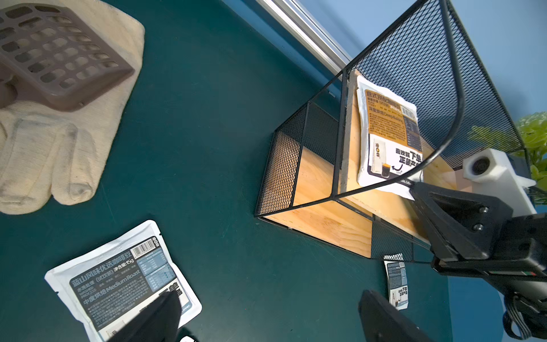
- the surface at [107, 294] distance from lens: 19.4cm
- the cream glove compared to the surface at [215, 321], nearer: The cream glove
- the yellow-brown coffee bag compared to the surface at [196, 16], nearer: The yellow-brown coffee bag
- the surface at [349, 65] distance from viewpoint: 21.4cm
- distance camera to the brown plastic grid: 19.8cm
